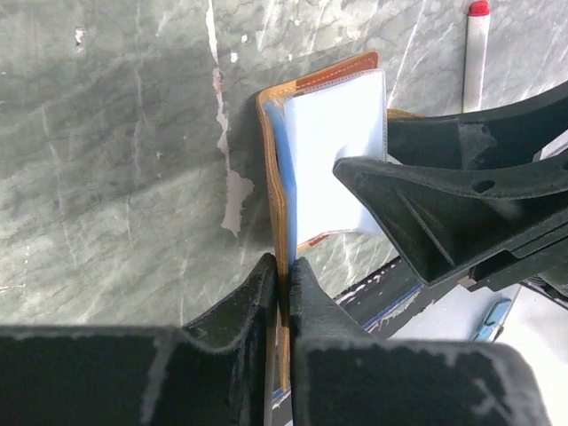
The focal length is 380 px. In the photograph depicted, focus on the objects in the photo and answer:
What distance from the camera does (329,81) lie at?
193mm

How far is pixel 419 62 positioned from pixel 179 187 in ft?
0.569

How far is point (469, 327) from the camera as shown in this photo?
67.6 centimetres

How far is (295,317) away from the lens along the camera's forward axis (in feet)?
0.282

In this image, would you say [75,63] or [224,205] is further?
[224,205]

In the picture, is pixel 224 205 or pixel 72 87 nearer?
pixel 72 87

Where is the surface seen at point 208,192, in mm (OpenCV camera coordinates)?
(-36, -10, 187)

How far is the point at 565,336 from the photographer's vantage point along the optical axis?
0.921 meters

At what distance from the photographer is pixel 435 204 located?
0.178 m

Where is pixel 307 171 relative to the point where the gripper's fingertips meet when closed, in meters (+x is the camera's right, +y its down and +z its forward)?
(0.010, -0.039, 0.043)

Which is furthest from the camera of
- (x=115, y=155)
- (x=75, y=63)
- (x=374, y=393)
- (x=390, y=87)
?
(x=390, y=87)

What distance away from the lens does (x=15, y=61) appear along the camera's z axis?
0.120 metres

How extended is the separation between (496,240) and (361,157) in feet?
0.253

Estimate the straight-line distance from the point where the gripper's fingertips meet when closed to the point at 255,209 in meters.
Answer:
0.067

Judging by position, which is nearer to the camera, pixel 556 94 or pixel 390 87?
pixel 556 94

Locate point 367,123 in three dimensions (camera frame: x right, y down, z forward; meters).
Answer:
(0.043, -0.046, 0.196)

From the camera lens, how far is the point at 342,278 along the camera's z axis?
1.000 feet

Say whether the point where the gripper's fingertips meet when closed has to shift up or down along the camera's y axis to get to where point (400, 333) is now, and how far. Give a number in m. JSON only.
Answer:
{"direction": "down", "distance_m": 0.122}

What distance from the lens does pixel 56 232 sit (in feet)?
0.495

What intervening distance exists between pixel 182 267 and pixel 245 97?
0.296 ft

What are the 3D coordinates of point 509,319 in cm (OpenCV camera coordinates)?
(60.7, 28.8, 99.0)

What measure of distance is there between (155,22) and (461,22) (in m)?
0.210

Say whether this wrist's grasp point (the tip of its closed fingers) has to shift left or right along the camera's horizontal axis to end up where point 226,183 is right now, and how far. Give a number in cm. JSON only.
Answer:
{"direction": "left", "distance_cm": 3.0}

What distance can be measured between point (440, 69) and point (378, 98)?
0.335ft

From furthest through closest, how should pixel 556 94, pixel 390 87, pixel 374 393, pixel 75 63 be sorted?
pixel 390 87 → pixel 556 94 → pixel 75 63 → pixel 374 393

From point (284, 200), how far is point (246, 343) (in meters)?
0.064

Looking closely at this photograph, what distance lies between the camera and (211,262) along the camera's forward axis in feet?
0.685
